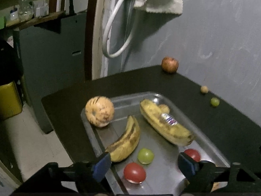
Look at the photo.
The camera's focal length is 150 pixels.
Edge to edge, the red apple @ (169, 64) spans 6.3 centimeters.
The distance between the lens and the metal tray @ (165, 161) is 24.0 centimeters.
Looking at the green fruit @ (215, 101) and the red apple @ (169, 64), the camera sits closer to the green fruit.
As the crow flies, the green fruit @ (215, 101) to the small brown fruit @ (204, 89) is 6.5 centimeters.
